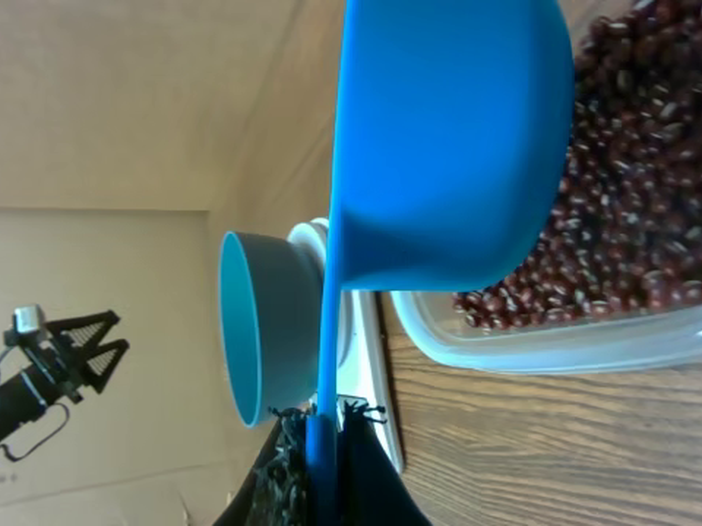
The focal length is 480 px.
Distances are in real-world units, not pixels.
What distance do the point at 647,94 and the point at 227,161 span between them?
880 millimetres

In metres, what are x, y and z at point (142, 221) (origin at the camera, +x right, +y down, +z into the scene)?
(-0.529, -0.106, 1.184)

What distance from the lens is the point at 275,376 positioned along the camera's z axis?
34.1 centimetres

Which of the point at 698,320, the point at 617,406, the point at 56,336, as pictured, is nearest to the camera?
the point at 698,320

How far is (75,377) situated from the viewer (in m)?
0.577

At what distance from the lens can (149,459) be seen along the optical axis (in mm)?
1083

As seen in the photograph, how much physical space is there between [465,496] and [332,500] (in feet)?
0.878

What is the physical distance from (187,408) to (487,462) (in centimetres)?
101.5

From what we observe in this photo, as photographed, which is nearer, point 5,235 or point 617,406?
point 617,406

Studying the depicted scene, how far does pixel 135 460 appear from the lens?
1.069 meters

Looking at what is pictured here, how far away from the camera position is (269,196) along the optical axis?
2.205ft

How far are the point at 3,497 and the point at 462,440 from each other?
108.6 cm

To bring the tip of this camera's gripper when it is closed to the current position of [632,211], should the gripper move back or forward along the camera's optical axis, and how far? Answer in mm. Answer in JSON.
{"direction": "forward", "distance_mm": 61}

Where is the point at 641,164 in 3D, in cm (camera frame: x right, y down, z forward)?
(9.3, -3.2, 15.3)

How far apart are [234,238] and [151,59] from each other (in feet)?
1.162

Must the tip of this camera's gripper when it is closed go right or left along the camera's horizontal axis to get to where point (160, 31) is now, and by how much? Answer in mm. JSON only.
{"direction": "left", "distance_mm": 228}

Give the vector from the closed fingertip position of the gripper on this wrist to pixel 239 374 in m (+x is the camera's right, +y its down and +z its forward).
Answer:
(-0.106, 0.074, 0.364)

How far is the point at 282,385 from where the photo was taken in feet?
1.146

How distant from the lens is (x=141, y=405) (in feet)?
3.609

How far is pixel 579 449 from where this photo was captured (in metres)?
0.221

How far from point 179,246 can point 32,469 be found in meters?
0.585

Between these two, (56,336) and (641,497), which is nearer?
(641,497)

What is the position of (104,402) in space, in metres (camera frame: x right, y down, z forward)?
(-0.566, 0.320, 1.067)

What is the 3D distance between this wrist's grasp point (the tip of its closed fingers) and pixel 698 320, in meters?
0.083

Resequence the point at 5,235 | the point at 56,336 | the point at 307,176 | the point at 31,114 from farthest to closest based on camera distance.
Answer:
the point at 5,235 > the point at 31,114 > the point at 56,336 > the point at 307,176

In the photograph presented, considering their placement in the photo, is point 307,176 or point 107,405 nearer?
point 307,176

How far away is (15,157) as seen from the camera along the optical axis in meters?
0.822
